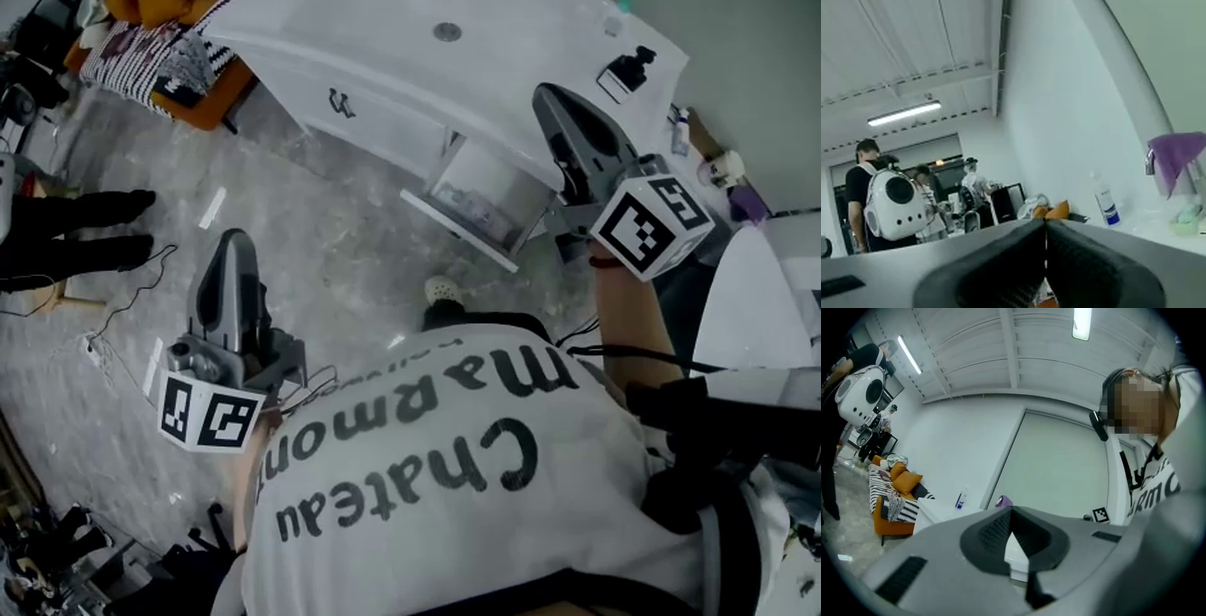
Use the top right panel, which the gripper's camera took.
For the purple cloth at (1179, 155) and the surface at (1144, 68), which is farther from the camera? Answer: surface at (1144, 68)
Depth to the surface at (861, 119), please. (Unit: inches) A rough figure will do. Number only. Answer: 138
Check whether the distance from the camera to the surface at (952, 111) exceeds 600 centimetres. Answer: No.
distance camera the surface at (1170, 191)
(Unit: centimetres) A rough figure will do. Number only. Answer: 40
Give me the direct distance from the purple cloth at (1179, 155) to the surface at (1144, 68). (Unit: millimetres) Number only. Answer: 529
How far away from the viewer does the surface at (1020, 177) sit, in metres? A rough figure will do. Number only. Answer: 4.53
